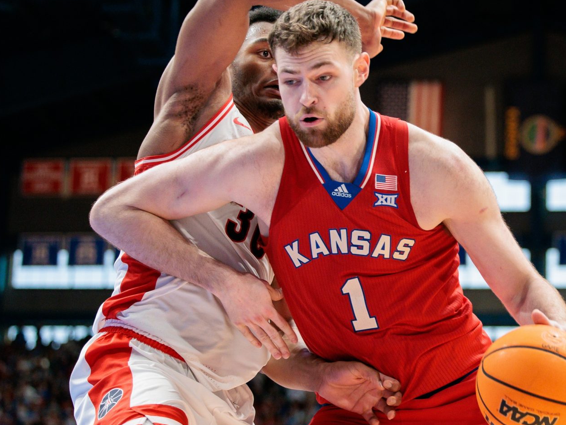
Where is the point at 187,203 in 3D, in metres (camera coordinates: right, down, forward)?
(-0.38, -0.03, 3.68)

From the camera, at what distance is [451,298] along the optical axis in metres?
3.72

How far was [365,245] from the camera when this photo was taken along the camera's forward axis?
351cm

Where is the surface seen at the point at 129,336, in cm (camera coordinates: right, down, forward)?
(-64, 52, 387)

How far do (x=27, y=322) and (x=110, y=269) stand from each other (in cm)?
302

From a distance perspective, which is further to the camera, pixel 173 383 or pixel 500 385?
pixel 173 383

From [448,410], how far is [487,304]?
893 inches

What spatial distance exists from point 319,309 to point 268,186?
0.55 meters

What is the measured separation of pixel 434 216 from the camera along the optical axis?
3.51 metres

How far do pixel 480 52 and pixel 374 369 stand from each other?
24543mm

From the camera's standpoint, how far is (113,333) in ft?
12.8

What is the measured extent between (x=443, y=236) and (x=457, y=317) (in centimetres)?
36

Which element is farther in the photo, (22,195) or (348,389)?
(22,195)

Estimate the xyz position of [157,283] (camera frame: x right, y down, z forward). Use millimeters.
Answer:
(-545, 306, 3973)

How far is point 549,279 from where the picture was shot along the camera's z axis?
25.5 meters

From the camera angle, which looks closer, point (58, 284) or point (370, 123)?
point (370, 123)

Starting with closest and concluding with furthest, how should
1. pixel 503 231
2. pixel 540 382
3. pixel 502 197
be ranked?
pixel 540 382 < pixel 503 231 < pixel 502 197

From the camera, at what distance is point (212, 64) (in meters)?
4.04

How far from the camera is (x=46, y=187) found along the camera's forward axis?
28.3 metres

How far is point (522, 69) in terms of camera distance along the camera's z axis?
2668 cm

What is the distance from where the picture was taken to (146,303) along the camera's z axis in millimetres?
3919

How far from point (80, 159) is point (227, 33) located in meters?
25.1

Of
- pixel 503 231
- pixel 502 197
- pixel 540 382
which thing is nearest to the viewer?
pixel 540 382
